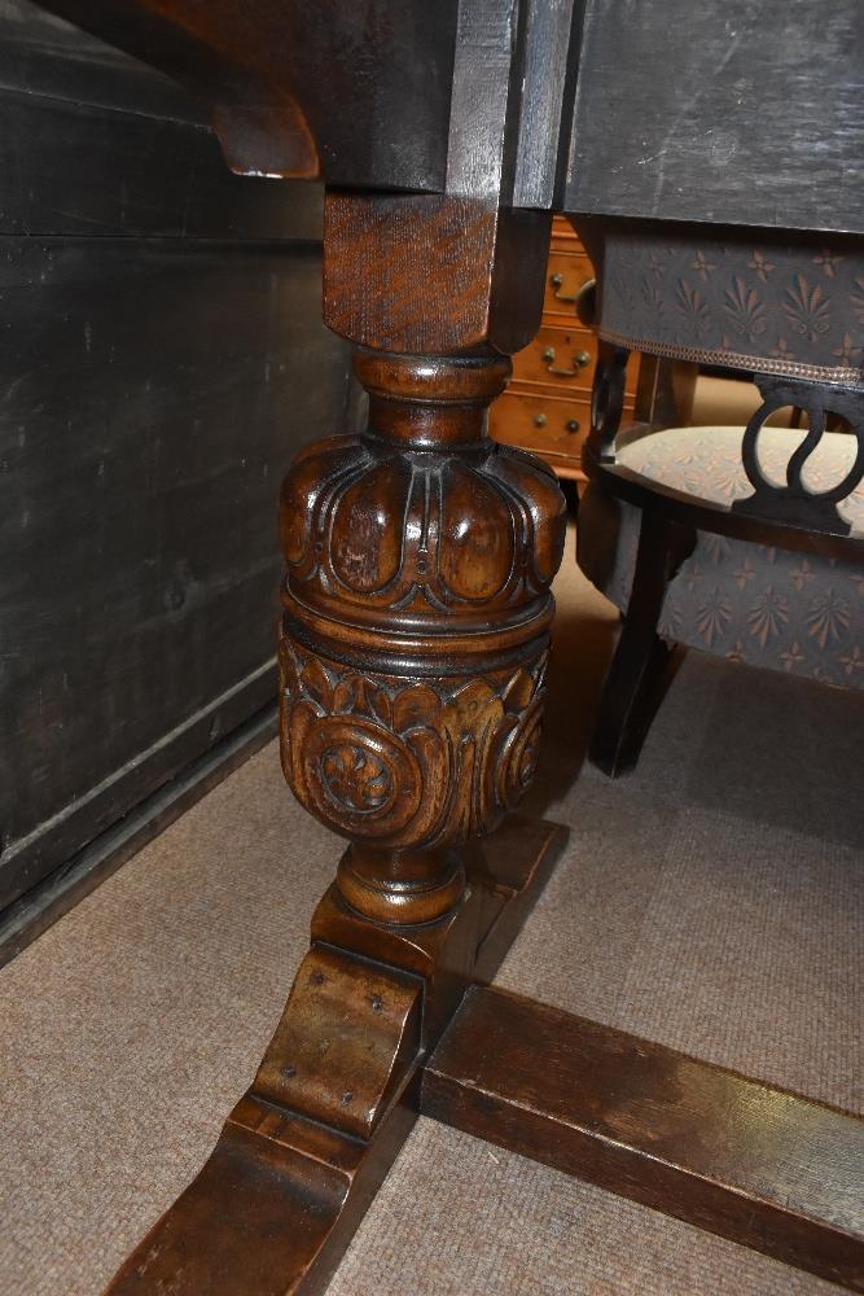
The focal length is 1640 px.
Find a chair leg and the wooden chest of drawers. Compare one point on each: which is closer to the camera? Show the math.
Chair leg: pixel (640, 651), depth: about 219.6 cm
Wooden chest of drawers: pixel (555, 370), depth: about 331.0 cm
Compare the depths: 219.6 < 331.0
Answer: chair leg
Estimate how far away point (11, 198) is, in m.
1.630
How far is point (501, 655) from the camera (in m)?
1.491
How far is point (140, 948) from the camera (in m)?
1.869
